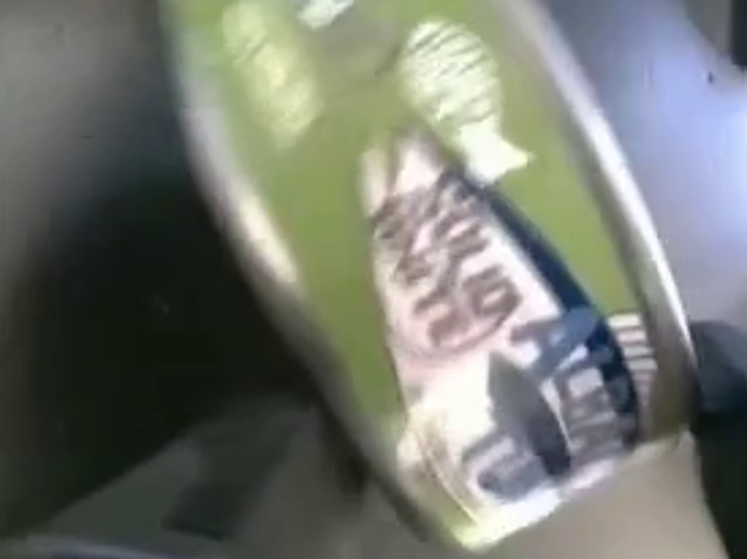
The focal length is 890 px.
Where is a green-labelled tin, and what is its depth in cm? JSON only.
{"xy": [438, 316], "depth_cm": 7.7}
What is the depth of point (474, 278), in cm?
7.6
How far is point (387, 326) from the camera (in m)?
0.077
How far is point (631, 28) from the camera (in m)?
0.244
